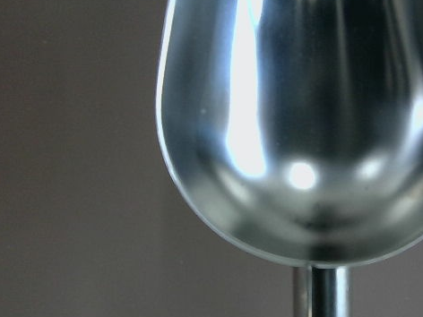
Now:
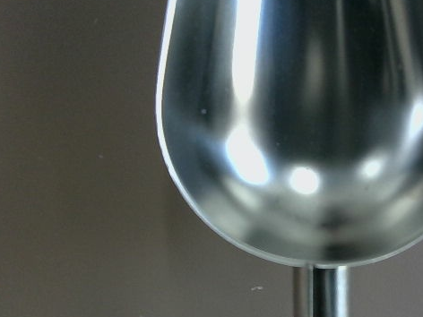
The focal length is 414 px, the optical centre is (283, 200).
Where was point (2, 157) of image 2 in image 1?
[87, 127]
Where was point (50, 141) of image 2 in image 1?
[125, 119]
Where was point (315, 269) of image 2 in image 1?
moved
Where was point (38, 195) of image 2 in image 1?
[112, 160]
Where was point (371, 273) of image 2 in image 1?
hidden
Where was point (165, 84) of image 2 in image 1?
moved
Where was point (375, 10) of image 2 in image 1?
moved
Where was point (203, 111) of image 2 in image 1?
moved
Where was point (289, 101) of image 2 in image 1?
moved
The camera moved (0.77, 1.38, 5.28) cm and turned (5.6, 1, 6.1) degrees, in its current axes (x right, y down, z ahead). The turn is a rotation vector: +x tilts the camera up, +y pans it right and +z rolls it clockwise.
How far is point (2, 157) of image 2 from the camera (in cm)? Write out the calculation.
Match in image 1: (87, 127)
Lens distortion: small
With the camera's turn undone = (87, 127) rotated by (-5.6, -1, -6.1) degrees = (76, 189)
Disparity in x = 76 − 2 = 74 px
Pixels from centre = 76 − 283 = -207 px
Depth = (focal length × move right − pixels from centre × move ahead) ÷ disparity = (414 × 0.77 − (-207) × 5.28) ÷ 74 = (318.78 − (-1092.96)) ÷ 74 = 1411.74 ÷ 74 = 19.1 cm
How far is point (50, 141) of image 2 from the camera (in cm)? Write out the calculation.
Match in image 1: (125, 119)
Lens distortion: small
With the camera's turn undone = (125, 119) rotated by (-5.6, -1, -6.1) degrees = (113, 177)
Disparity in x = 113 − 50 = 63 px
Pixels from centre = 113 − 283 = -170 px
Depth = (focal length × move right − pixels from centre × move ahead) ÷ disparity = (414 × 0.77 − (-170) × 5.28) ÷ 63 = (318.78 − (-897.6)) ÷ 63 = 1216.38 ÷ 63 = 19.3 cm
